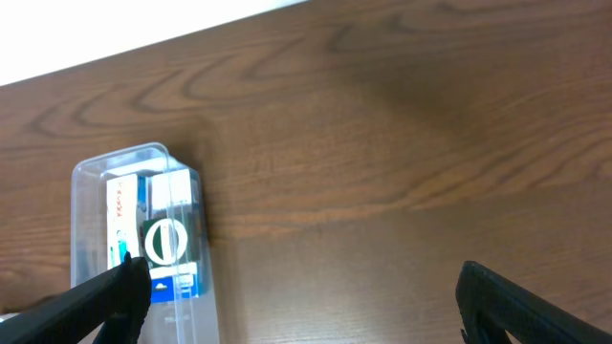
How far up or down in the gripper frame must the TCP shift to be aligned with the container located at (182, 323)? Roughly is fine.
Move 26 cm down.
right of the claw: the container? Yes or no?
no
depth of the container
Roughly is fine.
I'd estimate 38 cm.
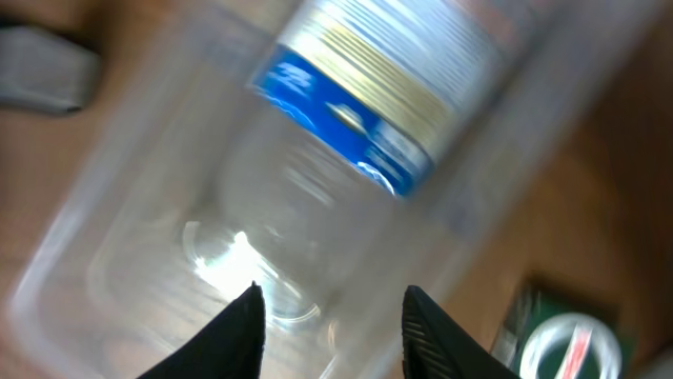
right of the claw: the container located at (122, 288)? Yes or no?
no
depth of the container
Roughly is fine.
I'd estimate 23 cm.
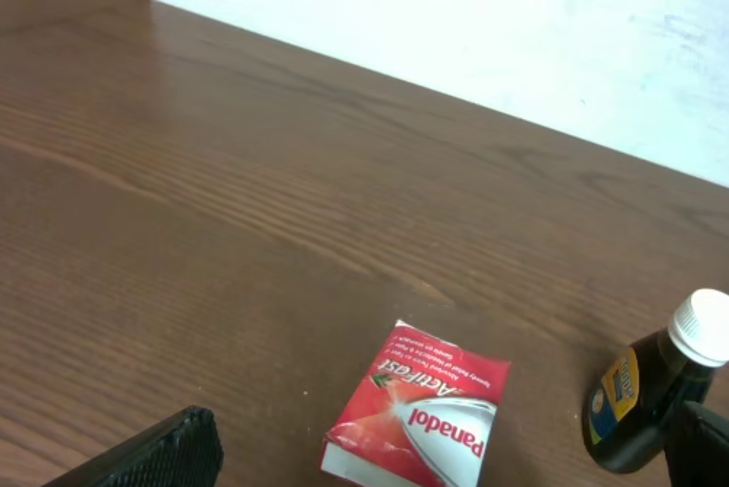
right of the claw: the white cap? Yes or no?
yes
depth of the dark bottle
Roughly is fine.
I'd estimate 22 cm.
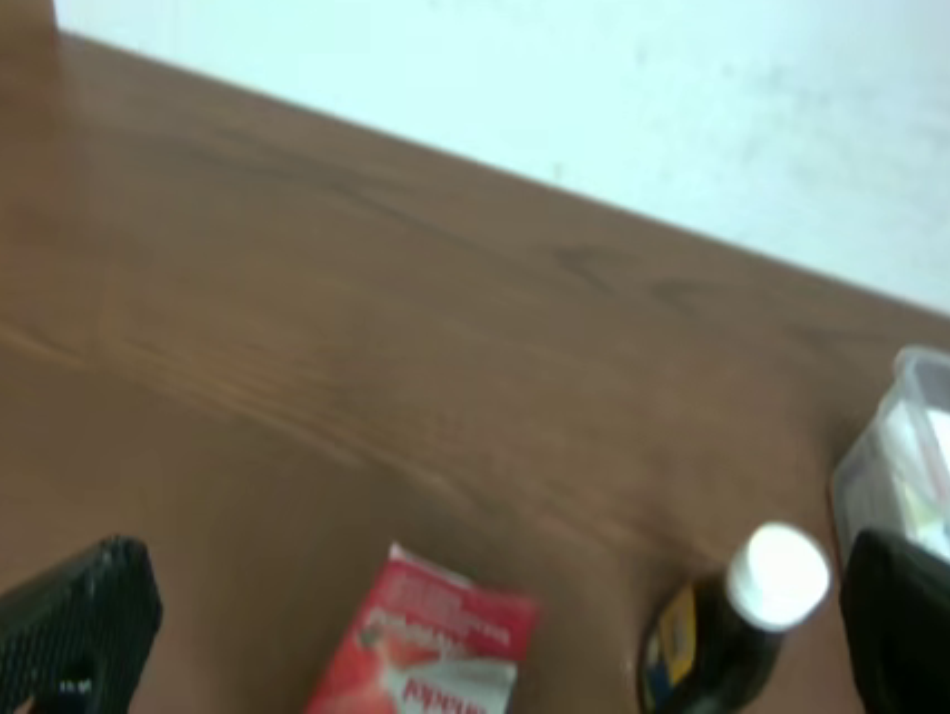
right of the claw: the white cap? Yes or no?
yes
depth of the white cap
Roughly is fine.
I'd estimate 25 cm.
